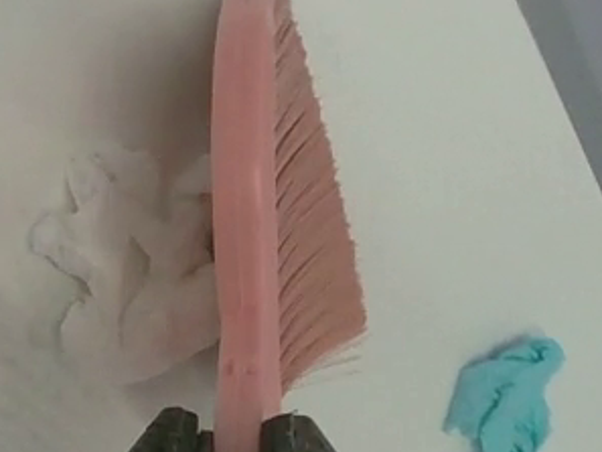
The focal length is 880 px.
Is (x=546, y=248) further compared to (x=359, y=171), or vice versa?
(x=546, y=248)

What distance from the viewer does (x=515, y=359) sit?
0.334 meters

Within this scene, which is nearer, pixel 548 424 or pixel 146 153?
pixel 146 153

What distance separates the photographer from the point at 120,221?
232 millimetres

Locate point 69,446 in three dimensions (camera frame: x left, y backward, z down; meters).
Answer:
(0.063, -0.232, 0.060)

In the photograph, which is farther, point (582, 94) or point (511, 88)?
point (582, 94)

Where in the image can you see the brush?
[268,179]

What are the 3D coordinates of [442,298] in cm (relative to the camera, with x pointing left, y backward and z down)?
(-5.0, -31.5, 2.6)

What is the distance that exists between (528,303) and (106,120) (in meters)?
0.190

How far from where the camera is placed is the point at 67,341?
9.01 inches

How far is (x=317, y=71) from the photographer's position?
26.7cm

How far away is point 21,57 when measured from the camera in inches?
8.35

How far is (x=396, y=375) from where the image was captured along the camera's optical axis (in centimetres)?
30.7

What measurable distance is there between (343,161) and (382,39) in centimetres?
3.9

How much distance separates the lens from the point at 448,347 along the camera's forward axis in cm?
32.1

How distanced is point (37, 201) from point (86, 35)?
0.043 metres

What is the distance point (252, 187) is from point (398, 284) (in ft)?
0.495

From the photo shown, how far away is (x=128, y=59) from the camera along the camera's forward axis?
0.752 feet
